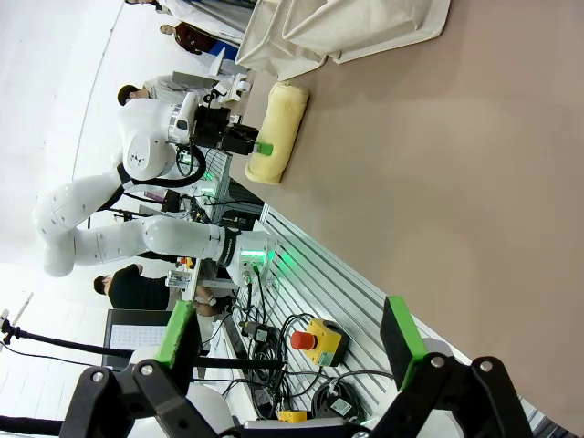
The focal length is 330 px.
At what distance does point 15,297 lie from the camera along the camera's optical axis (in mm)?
3420

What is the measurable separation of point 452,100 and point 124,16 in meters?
5.646

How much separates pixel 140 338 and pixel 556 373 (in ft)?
4.186

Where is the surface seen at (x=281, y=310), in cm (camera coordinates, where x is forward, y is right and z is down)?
(90.4, -3.0, 23.6)

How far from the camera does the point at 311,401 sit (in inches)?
27.05

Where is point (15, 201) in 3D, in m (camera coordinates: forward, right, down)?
(3.923, -4.342, -0.377)

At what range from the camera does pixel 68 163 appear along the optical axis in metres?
4.288

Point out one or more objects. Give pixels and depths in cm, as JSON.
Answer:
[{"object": "emergency stop button", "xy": [311, 341], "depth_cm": 61.9}]

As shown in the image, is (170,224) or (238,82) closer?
(170,224)

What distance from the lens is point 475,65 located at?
294 mm

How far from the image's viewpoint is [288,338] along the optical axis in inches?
32.94

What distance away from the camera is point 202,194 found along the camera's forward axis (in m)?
2.079

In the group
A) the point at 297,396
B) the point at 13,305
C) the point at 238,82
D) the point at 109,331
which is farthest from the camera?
the point at 13,305

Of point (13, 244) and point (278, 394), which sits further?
point (13, 244)

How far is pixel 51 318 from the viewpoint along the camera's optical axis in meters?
3.431

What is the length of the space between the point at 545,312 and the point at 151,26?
578.4 cm

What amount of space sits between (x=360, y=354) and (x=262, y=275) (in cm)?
49.5

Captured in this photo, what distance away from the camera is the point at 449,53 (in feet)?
1.085
